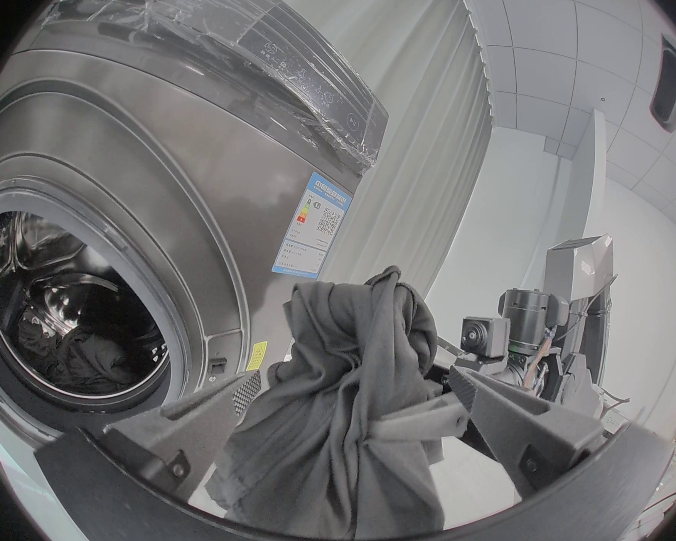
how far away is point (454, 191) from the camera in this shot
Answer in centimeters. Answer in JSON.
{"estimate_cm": 152.3}
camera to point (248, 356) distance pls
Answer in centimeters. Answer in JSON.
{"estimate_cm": 22.8}
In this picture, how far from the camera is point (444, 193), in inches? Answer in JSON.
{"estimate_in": 54.9}
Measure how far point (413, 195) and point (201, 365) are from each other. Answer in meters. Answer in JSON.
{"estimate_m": 1.228}
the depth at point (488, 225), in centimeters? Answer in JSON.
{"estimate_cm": 182.2}
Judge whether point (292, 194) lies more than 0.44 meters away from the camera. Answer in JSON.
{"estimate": false}
